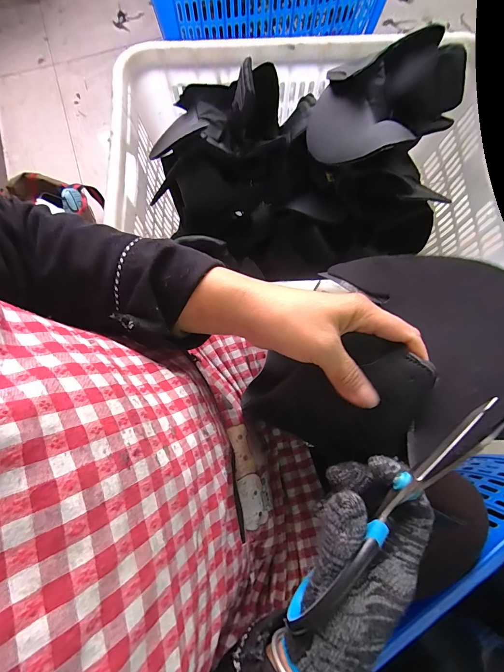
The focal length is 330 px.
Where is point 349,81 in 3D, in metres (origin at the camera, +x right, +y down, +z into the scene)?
(0.179, -0.468, 0.606)

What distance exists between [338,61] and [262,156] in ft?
0.816

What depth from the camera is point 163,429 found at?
20.8cm

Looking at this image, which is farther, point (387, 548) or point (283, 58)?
point (283, 58)

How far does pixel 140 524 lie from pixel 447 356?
0.854 ft

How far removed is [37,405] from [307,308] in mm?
171

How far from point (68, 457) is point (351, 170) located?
785mm

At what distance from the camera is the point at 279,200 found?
0.768 m

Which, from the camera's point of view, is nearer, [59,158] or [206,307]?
[206,307]

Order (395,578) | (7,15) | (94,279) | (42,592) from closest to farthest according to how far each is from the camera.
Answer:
(42,592) → (395,578) → (94,279) → (7,15)

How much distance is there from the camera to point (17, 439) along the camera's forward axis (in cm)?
12.9

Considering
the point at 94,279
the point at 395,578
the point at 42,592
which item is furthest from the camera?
the point at 94,279

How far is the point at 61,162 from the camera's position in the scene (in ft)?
3.553

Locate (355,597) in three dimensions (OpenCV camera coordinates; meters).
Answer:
(0.063, 0.158, 0.199)

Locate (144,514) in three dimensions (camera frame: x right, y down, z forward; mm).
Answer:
(-54, 89, 165)

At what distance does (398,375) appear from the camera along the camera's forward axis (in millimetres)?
247

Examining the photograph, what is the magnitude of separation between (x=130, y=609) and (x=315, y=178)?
78.2cm

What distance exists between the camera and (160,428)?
206mm

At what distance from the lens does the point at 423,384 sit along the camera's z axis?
0.241 metres

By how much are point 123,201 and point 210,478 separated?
1.795ft

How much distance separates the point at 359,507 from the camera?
0.201m

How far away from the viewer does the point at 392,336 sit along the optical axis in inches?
9.66

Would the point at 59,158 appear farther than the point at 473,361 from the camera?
Yes
